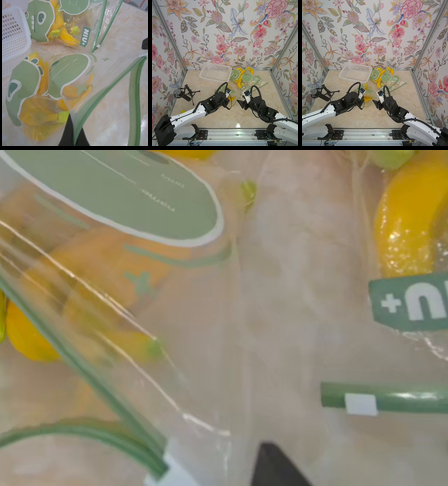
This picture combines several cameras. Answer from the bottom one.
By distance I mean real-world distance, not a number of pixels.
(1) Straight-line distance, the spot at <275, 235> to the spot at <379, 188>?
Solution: About 75 millimeters.
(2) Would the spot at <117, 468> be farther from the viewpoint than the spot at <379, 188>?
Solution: nope
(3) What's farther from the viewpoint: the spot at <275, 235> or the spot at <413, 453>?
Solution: Farther: the spot at <275, 235>
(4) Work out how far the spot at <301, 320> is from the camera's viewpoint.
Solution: It's about 337 millimeters away.
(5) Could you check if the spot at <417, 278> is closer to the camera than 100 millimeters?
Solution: nope
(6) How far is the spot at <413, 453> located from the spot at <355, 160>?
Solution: Straight line: 169 millimeters.
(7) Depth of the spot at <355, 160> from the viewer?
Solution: The camera is 337 millimeters from the spot at <355, 160>.
